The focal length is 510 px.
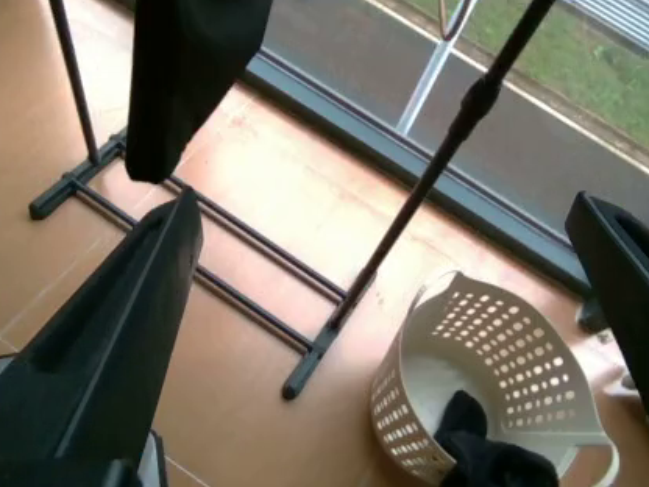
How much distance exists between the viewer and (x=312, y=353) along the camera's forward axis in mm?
1089

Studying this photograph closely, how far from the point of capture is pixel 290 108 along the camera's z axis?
1327 mm

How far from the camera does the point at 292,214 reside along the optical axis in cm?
121.3

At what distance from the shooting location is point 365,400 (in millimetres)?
1089

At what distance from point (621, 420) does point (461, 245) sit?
0.554 metres

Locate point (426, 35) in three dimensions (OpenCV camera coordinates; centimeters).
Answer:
(23.1, -46.9, 111.4)

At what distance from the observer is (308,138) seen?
1.298 m

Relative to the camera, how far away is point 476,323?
105.1cm

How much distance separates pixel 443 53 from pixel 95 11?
3.040 feet

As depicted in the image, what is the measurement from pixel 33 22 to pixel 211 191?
0.676 m

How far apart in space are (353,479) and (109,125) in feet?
3.214

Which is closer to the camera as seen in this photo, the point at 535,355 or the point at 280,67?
the point at 535,355

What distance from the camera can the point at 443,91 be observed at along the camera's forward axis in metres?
1.213

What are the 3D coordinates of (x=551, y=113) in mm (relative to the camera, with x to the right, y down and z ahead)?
(519, -297, 1118)

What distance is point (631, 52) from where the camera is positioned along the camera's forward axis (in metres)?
0.925

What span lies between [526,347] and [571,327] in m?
0.337

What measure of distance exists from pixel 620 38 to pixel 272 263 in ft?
2.765

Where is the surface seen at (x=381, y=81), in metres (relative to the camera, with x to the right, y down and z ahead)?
(0.148, -0.415, 1.282)

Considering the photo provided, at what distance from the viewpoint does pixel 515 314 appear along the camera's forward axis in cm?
97.7
